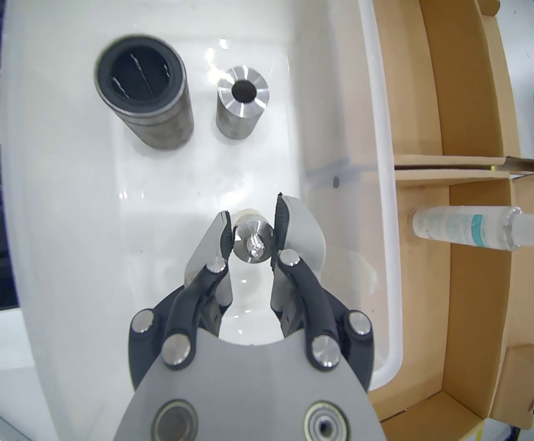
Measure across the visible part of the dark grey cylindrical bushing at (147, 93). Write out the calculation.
Actual span ≈ 5.0 cm
Opposite edges: (120, 118), (182, 61)
Span in pixels = sqrt((182 - 120)^2 + (118 - 61)^2) = 84 px
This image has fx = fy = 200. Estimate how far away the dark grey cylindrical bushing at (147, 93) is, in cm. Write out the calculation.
Distance = focal length * actual span / span in pixels = 200 * 5.0 / 84 = 11.9 cm
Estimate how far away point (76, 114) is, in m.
0.159
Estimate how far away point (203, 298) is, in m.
0.075
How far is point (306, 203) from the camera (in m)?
0.206
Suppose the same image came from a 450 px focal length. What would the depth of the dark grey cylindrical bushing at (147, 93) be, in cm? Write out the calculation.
Distance = focal length * actual span / span in pixels = 450 * 5.0 / 84 = 26.8 cm
